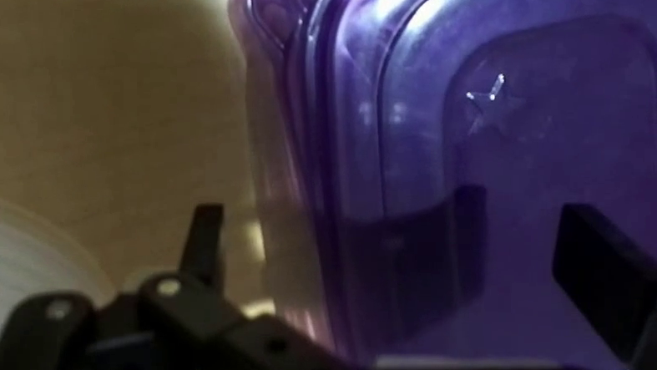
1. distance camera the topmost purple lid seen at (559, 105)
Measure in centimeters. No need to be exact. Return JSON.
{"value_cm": 20}
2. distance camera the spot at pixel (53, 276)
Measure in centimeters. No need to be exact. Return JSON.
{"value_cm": 20}
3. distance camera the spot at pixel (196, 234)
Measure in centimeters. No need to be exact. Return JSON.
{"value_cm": 14}
